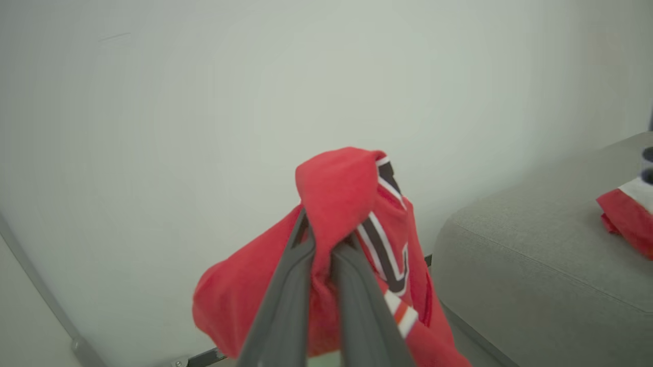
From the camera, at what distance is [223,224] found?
0.663 metres

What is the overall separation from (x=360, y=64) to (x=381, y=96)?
0.109 metres

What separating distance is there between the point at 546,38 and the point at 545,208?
79.4cm

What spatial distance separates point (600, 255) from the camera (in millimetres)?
368

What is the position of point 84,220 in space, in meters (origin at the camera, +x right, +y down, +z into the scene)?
(-0.558, 0.099, 0.552)

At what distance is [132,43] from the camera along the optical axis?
1.659ft

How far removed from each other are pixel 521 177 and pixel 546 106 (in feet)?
0.994

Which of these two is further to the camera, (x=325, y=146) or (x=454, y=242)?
(x=325, y=146)

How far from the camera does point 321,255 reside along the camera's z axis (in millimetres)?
74

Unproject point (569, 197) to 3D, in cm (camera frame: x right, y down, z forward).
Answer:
(52.9, 4.1, 52.0)

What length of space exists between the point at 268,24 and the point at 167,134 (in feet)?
1.151

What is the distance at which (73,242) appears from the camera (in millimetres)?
552

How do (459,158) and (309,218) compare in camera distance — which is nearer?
(309,218)

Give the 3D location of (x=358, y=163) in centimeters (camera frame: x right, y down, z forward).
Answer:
(1.2, -0.5, 8.8)

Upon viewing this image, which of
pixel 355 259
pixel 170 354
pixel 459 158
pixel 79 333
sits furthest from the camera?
pixel 459 158

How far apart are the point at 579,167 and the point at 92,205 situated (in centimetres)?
123.7

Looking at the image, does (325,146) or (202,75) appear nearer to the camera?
(202,75)

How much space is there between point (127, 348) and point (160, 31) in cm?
81.1

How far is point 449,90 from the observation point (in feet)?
2.629

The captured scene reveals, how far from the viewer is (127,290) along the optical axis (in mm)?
615

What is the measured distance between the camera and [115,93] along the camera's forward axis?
0.518 metres

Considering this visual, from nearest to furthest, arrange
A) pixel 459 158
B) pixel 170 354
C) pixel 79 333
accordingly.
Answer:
pixel 79 333, pixel 170 354, pixel 459 158

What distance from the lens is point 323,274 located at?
76 mm
